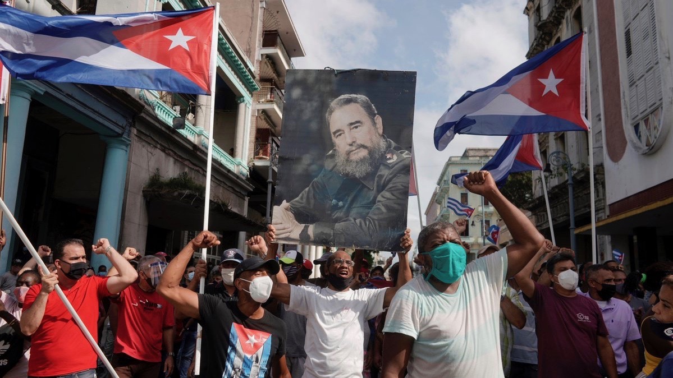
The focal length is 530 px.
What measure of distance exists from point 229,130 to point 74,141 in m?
9.24

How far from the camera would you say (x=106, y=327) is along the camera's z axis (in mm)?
6848

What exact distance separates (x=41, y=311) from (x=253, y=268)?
1683 millimetres

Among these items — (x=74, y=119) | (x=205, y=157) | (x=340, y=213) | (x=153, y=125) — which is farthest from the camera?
(x=205, y=157)

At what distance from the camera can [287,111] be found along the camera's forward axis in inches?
223

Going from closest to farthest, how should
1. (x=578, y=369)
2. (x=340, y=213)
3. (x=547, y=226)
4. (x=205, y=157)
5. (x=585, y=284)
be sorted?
(x=578, y=369), (x=340, y=213), (x=585, y=284), (x=205, y=157), (x=547, y=226)

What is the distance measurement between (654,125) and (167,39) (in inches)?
511

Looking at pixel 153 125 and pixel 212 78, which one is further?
pixel 153 125

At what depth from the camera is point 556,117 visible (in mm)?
7699

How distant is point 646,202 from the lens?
48.4ft

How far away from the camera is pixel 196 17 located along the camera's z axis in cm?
628

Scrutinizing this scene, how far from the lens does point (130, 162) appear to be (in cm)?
1284

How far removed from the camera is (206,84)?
607cm

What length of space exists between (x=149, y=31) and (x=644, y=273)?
780 centimetres

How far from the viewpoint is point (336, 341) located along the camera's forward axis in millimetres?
3928

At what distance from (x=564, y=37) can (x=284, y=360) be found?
23533 millimetres

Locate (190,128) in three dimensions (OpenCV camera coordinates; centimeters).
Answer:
(-453, -189, 1641)

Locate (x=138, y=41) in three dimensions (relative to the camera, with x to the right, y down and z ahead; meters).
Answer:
(-2.31, -1.71, 6.15)

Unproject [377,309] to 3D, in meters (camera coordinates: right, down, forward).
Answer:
(0.32, 0.96, 4.18)

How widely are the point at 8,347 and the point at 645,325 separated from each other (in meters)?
5.00

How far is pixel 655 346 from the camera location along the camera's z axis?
3.27 meters

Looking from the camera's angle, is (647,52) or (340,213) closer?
(340,213)

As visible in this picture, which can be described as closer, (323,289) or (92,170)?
(323,289)
